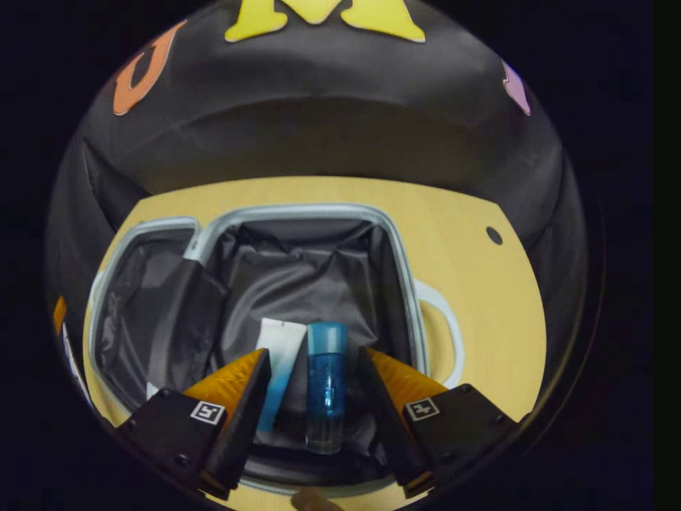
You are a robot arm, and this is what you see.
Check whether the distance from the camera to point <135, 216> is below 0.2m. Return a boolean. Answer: False
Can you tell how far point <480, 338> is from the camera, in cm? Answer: 25.9
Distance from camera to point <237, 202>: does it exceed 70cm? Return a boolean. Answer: False
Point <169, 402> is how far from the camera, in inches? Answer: 2.1
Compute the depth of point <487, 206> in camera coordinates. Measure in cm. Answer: 45.8
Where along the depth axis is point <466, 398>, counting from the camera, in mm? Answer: 66
